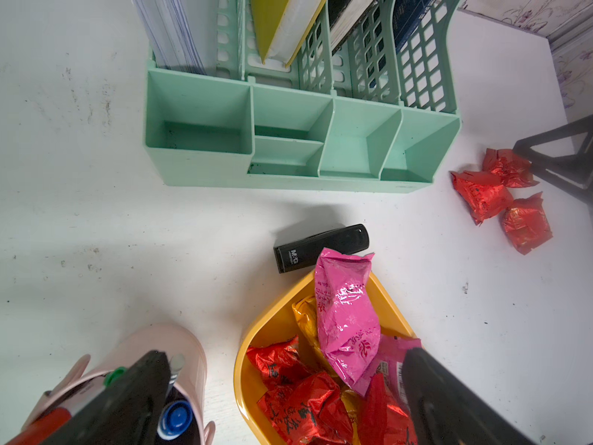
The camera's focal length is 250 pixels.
| camera-nearest of the spot at (533, 46) and the spot at (542, 309) | the spot at (542, 309) |
| closer to camera (the spot at (534, 71) vs the spot at (476, 283)) | the spot at (476, 283) |
| the spot at (51, 204) camera range | 23.0 cm |
| farther item, the spot at (279, 261) vs the spot at (521, 302) | the spot at (521, 302) |
| the spot at (533, 46) → the spot at (51, 204) length | 86.6 cm |
